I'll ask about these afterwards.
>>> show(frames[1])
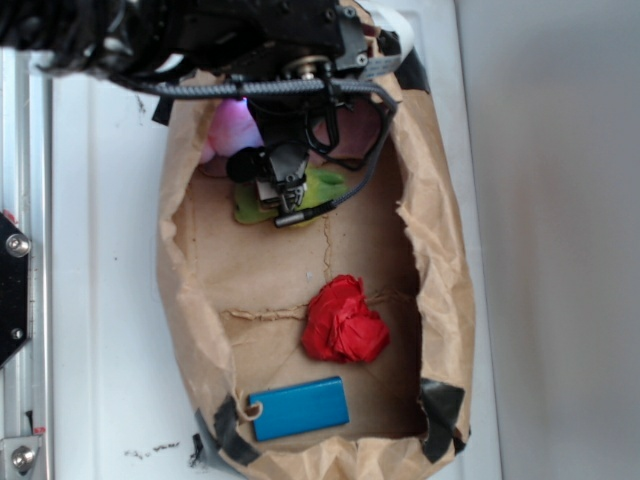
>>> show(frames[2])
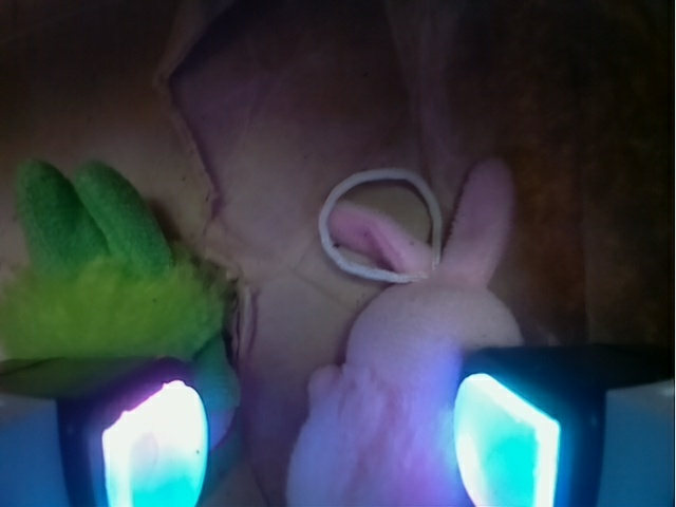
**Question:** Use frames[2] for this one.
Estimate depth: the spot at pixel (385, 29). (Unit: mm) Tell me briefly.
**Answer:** The spot at pixel (385, 29) sits about 98 mm away.

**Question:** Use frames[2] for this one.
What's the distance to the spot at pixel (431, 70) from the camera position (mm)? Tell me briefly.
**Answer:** It's roughly 97 mm from the lens.

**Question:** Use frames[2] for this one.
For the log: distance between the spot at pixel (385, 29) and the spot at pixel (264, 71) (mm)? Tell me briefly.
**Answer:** My estimate is 37 mm.

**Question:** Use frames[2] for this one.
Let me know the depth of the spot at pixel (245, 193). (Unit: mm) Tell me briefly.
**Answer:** Around 96 mm.

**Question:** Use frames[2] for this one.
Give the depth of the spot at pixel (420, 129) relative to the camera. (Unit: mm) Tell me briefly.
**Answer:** 98 mm, roughly.

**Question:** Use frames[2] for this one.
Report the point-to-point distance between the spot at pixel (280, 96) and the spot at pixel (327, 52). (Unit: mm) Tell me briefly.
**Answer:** That's roughly 19 mm.

